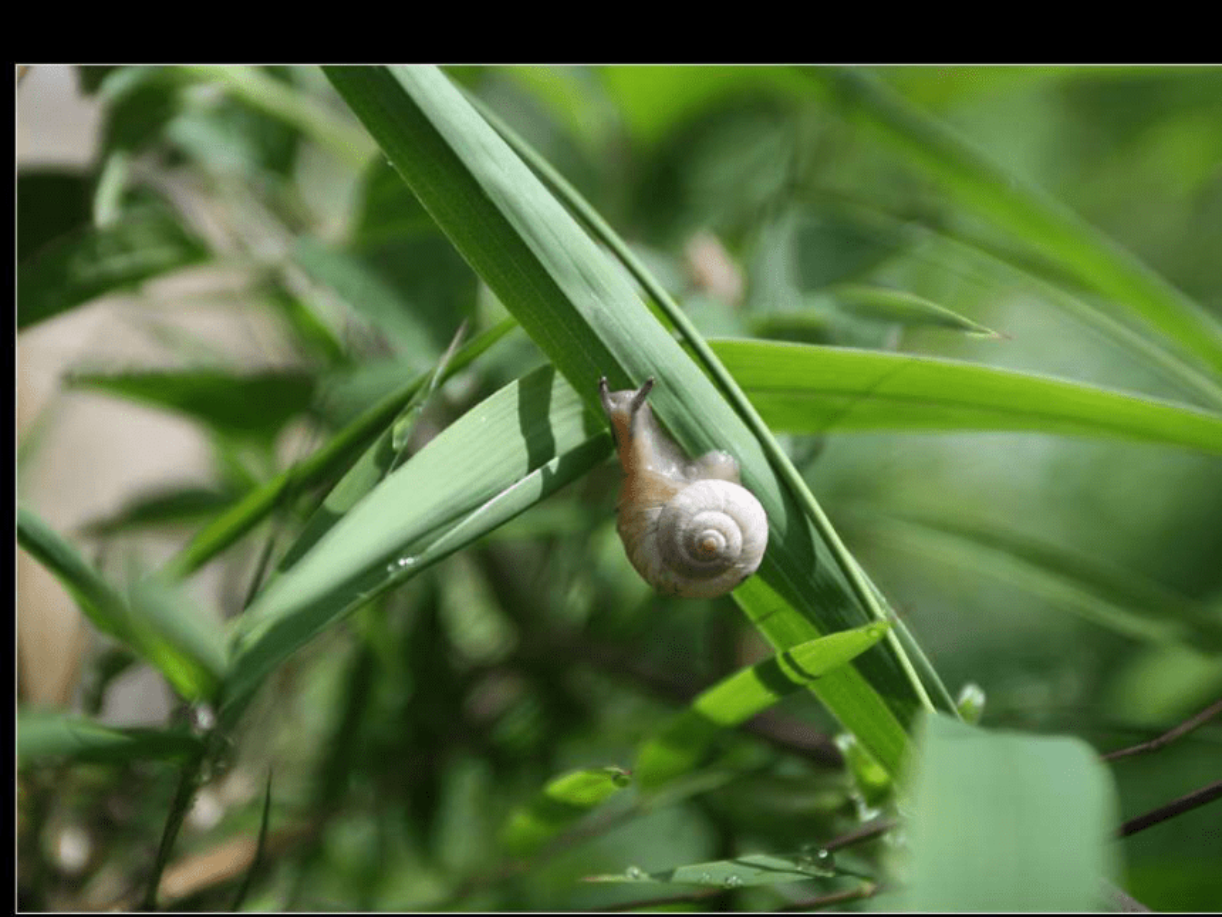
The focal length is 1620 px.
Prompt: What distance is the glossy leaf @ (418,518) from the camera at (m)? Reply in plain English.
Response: The camera sees the glossy leaf @ (418,518) at a depth of 0.153 m.

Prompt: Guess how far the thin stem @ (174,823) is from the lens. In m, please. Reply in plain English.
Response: The distance between the lens and the thin stem @ (174,823) is 0.160 m.

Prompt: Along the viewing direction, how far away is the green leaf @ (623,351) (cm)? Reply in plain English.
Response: The camera sees the green leaf @ (623,351) at a depth of 15.9 cm.

